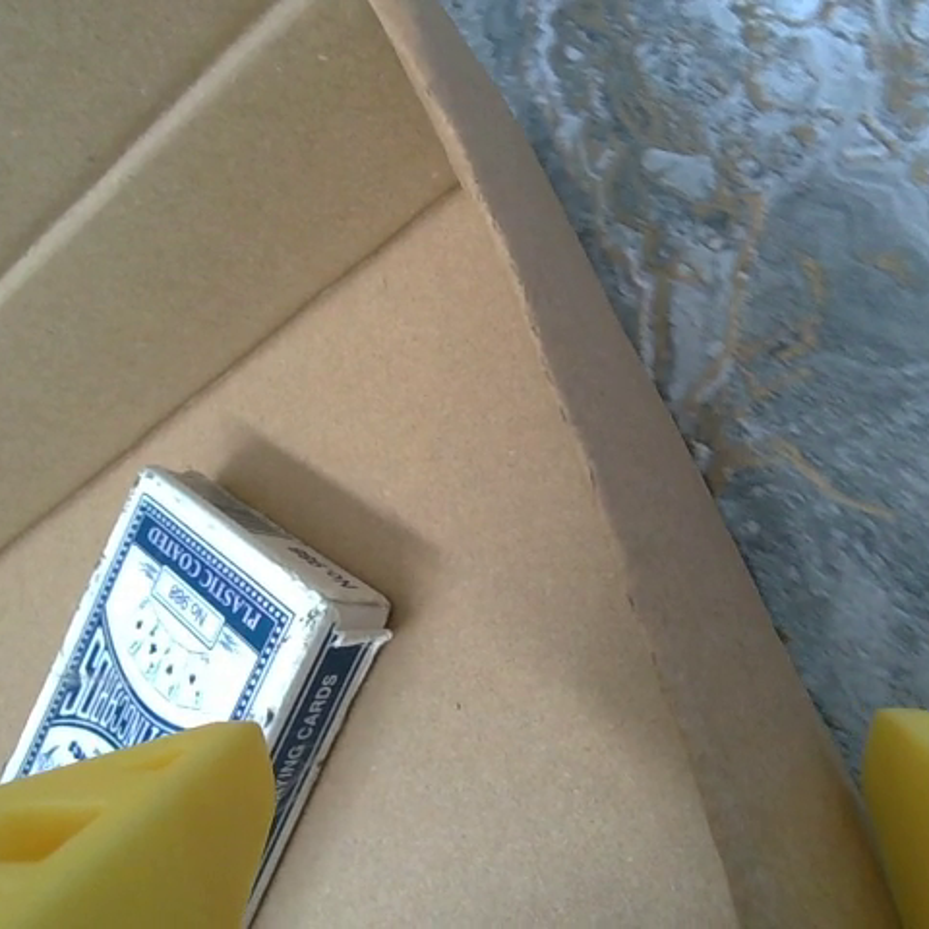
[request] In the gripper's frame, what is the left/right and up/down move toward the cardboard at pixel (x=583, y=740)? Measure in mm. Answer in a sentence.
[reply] To center the cardboard at pixel (x=583, y=740) on the tool axis, the gripper moves 3 mm to the right and 25 mm down.
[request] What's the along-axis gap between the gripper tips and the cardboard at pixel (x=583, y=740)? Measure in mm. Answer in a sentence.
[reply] To be level with the cardboard at pixel (x=583, y=740), the gripper must still advance 27 mm.
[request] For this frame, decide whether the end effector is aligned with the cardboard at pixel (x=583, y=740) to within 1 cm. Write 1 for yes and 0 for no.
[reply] 0
